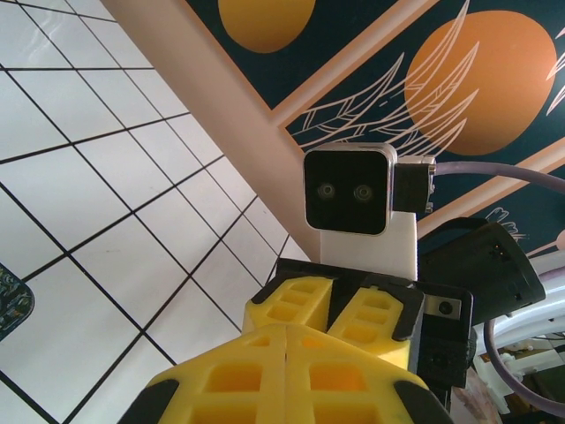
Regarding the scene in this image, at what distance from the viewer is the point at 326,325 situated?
0.15m

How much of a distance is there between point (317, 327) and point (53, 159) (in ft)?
1.15

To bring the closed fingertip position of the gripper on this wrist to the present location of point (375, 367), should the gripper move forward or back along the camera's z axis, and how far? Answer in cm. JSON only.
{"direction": "back", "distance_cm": 2.6}

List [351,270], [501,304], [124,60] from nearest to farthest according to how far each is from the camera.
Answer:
[351,270], [501,304], [124,60]

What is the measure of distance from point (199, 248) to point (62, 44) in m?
0.33

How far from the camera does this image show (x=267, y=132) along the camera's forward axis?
691 millimetres

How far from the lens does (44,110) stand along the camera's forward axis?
15.06 inches

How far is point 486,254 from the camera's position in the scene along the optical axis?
0.726 feet

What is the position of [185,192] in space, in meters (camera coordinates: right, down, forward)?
(-0.138, -0.032, 0.508)

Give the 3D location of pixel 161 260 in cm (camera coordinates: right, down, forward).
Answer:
(-13.7, 5.3, 39.9)

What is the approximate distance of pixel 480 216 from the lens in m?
0.66

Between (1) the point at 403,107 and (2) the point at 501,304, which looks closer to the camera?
(2) the point at 501,304

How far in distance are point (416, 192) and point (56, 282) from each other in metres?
0.29

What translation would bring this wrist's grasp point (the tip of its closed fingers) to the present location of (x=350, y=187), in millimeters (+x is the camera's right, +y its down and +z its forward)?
(31, -47, 72)

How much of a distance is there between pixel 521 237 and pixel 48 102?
2.595 feet

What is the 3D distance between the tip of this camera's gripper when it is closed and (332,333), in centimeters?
2.6

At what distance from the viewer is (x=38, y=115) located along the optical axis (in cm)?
37.3

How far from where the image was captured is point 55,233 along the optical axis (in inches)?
12.44

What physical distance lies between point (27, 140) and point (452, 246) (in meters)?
0.40

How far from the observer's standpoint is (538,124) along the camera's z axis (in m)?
0.59

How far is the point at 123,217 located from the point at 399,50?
51.3 cm

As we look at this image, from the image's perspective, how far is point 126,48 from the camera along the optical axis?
59.8 cm

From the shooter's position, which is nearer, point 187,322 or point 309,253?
point 187,322

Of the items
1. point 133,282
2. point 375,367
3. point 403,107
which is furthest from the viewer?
point 403,107

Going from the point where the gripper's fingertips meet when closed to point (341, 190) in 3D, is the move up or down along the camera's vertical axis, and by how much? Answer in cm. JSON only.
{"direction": "up", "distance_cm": 4.5}

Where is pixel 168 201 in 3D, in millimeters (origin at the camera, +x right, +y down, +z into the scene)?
(-150, -16, 464)

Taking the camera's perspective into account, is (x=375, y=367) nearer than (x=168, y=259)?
Yes
